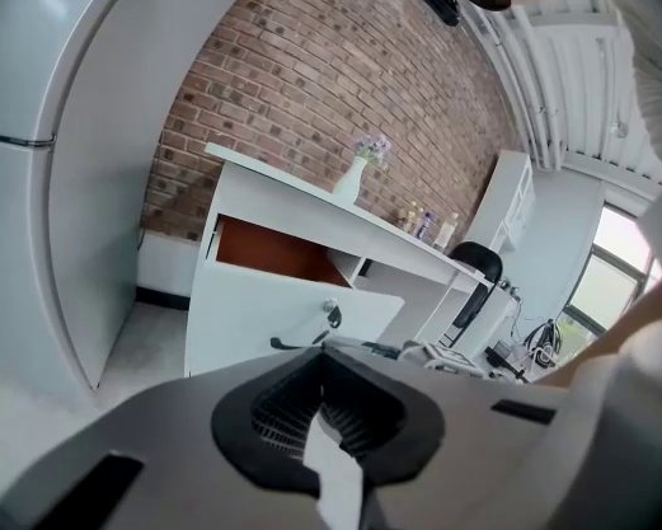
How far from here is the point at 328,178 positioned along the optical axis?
2.808ft

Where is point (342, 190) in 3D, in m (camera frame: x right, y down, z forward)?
(0.047, -0.298, 0.728)

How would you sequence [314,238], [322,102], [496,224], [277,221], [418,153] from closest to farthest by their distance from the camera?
[277,221] → [314,238] → [322,102] → [418,153] → [496,224]

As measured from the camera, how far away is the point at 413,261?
0.536 m

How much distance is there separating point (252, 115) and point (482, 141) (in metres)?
1.743

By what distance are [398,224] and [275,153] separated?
75.4cm

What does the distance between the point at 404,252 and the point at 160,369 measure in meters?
0.913

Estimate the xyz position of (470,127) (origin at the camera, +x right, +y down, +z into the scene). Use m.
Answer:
(1.068, -1.019, 1.072)

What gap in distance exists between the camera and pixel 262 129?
2.079 ft

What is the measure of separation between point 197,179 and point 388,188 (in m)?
0.952

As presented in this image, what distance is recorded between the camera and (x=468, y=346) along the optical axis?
1312mm

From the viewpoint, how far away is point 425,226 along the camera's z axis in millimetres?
1158

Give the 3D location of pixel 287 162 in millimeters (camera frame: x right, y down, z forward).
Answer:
(-183, -440, 743)

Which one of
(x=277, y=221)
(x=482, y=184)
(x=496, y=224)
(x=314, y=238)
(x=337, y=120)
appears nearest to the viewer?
(x=277, y=221)

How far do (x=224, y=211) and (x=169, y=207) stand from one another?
0.627 m

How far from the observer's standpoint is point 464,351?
4.348 ft

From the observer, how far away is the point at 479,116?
106.0 centimetres

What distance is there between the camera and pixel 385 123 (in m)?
0.828

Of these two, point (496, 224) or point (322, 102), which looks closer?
point (322, 102)

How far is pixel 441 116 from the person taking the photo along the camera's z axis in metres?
0.933

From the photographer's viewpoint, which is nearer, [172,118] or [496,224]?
[172,118]

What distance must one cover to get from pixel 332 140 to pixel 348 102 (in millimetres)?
202

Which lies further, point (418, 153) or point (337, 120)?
point (418, 153)
